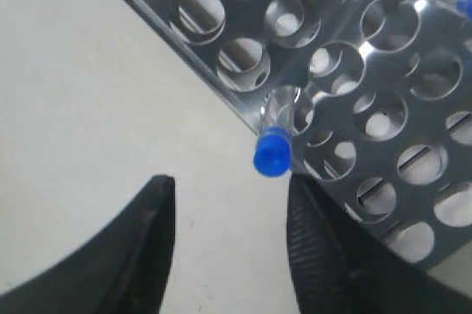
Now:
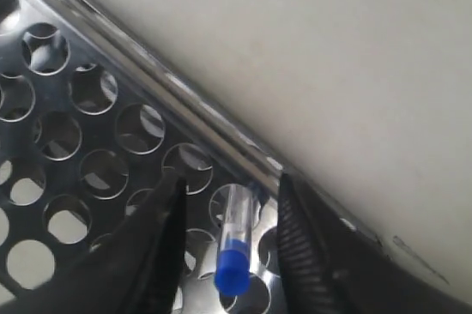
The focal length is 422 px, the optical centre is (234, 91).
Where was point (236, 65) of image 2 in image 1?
out of view
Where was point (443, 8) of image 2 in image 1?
out of view
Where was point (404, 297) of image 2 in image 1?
on the gripper
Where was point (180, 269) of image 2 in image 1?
on the gripper
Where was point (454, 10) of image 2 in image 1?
out of view
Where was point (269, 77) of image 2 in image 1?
out of view
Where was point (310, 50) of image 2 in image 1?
out of view
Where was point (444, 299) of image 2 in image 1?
on the gripper
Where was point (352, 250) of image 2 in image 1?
on the gripper
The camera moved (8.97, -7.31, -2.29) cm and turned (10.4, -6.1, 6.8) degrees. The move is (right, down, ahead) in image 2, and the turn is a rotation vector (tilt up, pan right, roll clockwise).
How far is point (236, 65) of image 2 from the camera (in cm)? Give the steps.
Match in image 1: out of view, so can't triangulate
Depth by eye ≈ 25.9 cm
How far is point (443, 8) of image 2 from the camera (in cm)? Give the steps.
Match in image 1: out of view, so can't triangulate
Depth by eye ≈ 24.7 cm
